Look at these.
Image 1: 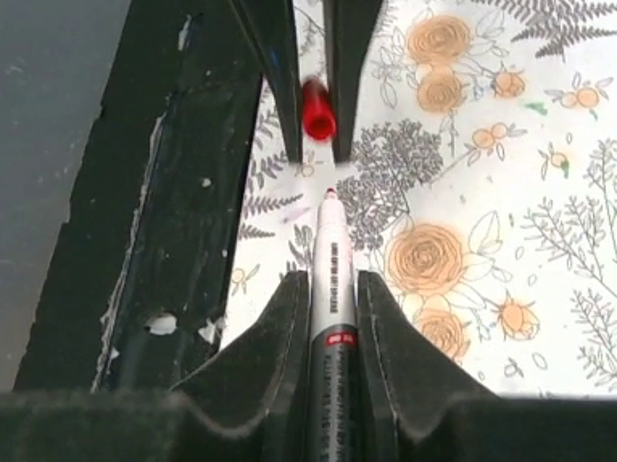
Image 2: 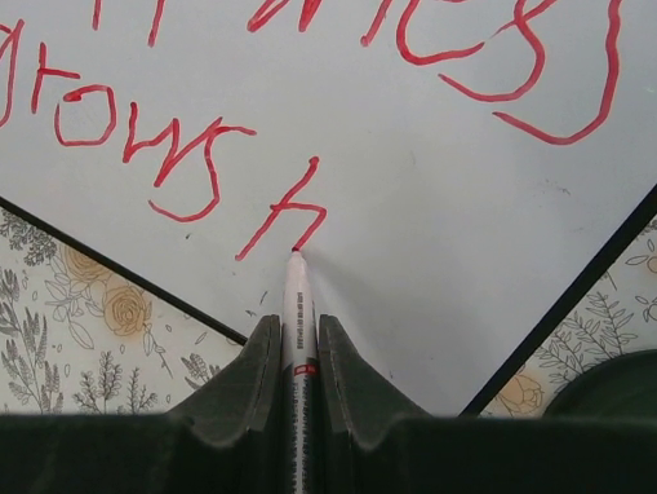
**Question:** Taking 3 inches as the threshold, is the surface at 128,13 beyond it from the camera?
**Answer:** yes

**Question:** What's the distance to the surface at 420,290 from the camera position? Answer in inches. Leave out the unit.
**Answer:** 7.5

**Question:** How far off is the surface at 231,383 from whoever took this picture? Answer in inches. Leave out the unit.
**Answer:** 3.6

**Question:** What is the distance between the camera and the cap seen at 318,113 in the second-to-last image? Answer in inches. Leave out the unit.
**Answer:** 8.7

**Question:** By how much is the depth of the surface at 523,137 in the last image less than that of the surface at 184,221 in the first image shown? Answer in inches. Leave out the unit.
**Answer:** 9.0

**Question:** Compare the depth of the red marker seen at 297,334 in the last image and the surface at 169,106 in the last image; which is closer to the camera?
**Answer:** red marker seen at 297,334 in the last image

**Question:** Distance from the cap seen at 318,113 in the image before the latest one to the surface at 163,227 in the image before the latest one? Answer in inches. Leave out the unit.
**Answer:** 7.6

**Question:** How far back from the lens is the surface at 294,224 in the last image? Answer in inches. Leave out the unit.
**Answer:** 7.7

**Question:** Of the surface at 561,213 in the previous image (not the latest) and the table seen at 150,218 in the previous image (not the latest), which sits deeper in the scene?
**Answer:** table seen at 150,218 in the previous image (not the latest)

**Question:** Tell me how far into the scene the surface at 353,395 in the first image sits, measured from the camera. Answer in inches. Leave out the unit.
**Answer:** 4.0

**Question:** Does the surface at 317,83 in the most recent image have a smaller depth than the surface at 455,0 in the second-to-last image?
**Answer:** yes

